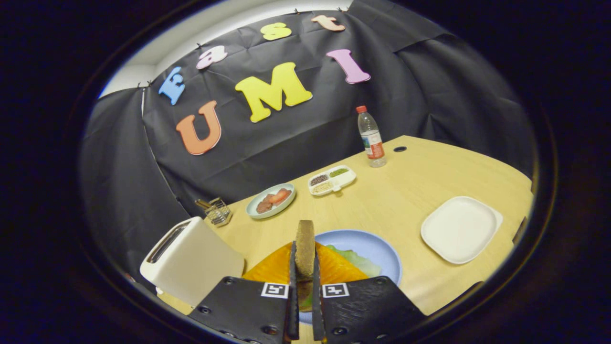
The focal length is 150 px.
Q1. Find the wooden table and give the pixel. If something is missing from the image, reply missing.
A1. (405,191)

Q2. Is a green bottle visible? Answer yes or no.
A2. no

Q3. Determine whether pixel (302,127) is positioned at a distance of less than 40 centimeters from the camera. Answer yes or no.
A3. no

